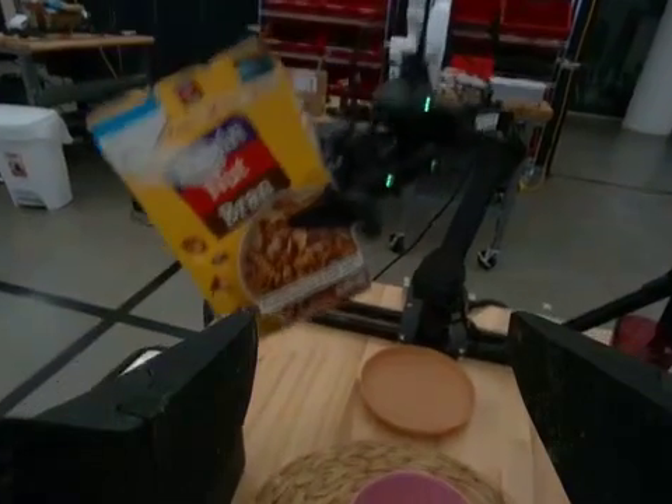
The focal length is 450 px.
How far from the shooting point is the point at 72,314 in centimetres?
218.1

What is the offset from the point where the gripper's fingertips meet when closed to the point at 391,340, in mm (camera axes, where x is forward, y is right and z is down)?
(721, 88, 144)

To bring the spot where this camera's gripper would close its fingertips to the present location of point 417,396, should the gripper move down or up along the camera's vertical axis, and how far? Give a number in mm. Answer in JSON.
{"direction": "down", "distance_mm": 210}

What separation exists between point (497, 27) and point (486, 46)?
16.5cm

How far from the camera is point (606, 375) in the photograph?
0.07 meters

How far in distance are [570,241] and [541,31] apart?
173.7cm

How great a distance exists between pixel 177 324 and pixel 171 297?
0.23 metres

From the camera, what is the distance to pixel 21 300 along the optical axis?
2.25m

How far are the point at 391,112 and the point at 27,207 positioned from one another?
336.8 centimetres

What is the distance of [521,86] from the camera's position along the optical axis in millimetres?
2383

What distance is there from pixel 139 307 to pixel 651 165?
17.467 feet

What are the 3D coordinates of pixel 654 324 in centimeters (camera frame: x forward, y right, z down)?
(66.9, 48.7, 11.0)

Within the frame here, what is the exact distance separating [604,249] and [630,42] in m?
3.29

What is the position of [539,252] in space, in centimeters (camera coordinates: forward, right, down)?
(302.1, 138.4, 0.6)

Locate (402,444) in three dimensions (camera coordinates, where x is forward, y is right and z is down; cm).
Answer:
(62.6, 9.3, 26.9)

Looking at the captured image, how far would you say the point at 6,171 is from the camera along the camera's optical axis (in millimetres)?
2962

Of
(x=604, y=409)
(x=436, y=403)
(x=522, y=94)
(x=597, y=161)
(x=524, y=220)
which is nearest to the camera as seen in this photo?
(x=604, y=409)

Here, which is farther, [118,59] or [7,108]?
[118,59]

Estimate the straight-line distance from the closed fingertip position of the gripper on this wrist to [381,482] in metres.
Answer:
0.46

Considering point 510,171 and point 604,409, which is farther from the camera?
point 510,171

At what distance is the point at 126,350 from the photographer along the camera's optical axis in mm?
1992

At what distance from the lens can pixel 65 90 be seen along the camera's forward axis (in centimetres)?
334.2

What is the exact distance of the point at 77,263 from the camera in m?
2.57

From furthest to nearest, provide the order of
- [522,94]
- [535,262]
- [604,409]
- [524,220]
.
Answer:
[524,220] > [535,262] > [522,94] > [604,409]

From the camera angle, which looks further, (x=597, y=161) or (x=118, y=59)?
(x=597, y=161)

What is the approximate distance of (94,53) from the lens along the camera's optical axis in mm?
3616

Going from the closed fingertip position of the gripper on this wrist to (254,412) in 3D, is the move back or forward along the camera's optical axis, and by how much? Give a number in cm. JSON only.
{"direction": "forward", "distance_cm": 55.8}
